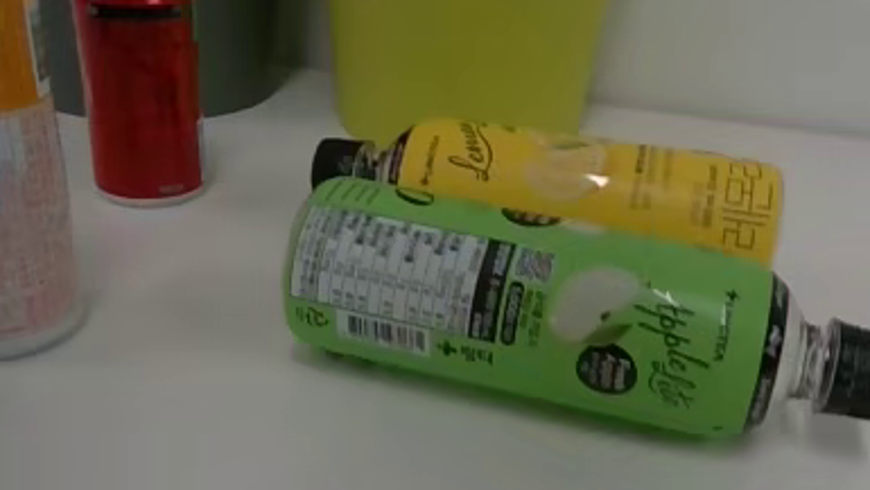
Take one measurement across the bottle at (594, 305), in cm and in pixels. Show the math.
Actual span: about 5.9 cm
Edges: (574, 405), (611, 230)
Span in pixels = sqrt((611 - 574)^2 + (405 - 230)^2) = 179 px
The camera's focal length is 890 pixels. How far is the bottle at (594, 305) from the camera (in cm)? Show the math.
Distance from the camera = focal length * actual span / span in pixels = 890 * 5.9 / 179 = 29.3 cm
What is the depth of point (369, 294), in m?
0.29
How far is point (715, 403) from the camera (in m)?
0.28
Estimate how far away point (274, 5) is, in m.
0.58
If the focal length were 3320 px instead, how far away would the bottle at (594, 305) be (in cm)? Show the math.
Distance from the camera = focal length * actual span / span in pixels = 3320 * 5.9 / 179 = 109.4 cm
